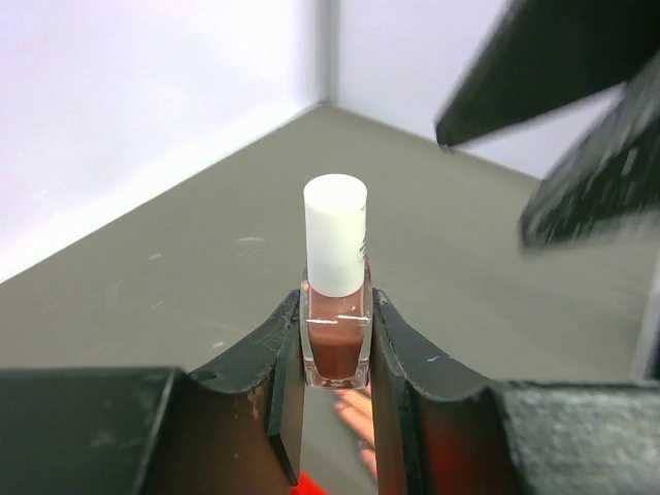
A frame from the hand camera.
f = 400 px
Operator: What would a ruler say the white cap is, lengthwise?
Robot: About 3.2 centimetres
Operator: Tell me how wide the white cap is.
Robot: About 1.4 centimetres
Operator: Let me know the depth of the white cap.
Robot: About 9.6 centimetres
